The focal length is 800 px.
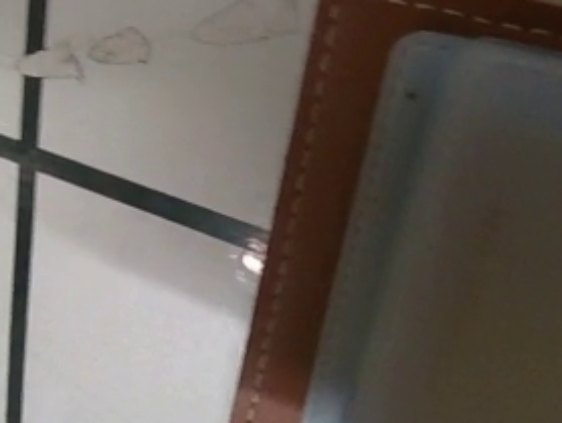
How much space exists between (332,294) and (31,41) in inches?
2.37

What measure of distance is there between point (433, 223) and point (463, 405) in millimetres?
22

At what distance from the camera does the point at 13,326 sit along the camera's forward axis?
5.46 inches

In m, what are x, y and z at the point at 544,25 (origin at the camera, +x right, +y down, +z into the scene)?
(0.028, -0.020, 0.086)

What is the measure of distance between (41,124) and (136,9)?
26 millimetres

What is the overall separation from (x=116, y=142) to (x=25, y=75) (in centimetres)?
1.9

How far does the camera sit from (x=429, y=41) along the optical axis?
86 millimetres

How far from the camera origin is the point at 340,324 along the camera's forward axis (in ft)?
0.326

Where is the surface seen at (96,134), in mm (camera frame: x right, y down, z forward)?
(-28, -12, 119)

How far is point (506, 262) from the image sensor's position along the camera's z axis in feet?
0.274

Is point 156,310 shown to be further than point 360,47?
Yes

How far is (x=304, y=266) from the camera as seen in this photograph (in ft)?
0.331

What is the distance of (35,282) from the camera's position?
133 mm

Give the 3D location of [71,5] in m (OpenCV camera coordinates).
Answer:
(-0.030, -0.030, 0.115)

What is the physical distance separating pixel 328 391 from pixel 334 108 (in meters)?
0.036

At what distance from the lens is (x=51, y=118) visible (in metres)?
0.122

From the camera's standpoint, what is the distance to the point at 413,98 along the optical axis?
0.086 meters

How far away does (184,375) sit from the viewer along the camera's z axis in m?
0.125

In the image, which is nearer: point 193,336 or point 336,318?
point 336,318

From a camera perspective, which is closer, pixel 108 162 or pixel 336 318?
pixel 336 318
